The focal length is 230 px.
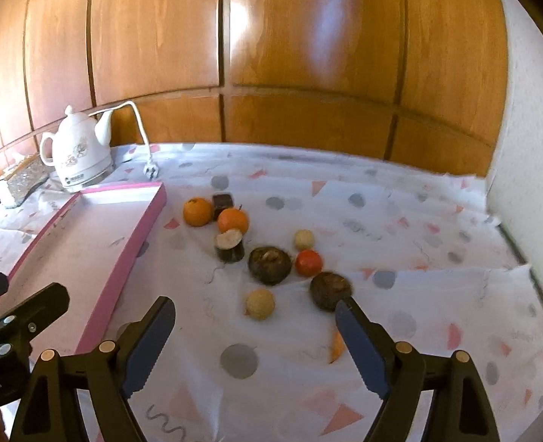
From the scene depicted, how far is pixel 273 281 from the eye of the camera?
0.755ft

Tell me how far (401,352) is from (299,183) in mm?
334

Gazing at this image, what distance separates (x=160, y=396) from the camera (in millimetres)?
126

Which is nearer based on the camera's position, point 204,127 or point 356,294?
point 356,294

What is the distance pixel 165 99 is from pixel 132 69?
0.430 ft

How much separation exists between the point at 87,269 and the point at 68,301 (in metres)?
0.16

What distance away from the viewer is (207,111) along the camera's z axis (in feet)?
1.54

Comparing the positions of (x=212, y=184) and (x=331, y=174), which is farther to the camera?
(x=331, y=174)

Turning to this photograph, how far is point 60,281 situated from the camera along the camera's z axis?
7.51 inches

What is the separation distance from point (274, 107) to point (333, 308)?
1.376 feet

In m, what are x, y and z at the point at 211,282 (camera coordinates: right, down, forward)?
(-0.062, 0.064, 0.230)

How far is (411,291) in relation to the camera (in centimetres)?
23.3

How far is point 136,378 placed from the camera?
56 millimetres

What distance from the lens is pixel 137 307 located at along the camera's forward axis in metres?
0.19

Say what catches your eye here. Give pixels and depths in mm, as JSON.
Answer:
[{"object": "dark fruit", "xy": [330, 289], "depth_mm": 211}, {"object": "oranges", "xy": [197, 211], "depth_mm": 291}, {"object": "tray", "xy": [124, 257], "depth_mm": 210}]

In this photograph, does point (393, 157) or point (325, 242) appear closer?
point (325, 242)

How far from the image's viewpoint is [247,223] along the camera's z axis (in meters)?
0.28

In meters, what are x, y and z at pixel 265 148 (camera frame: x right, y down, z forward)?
(-0.012, -0.159, 0.498)
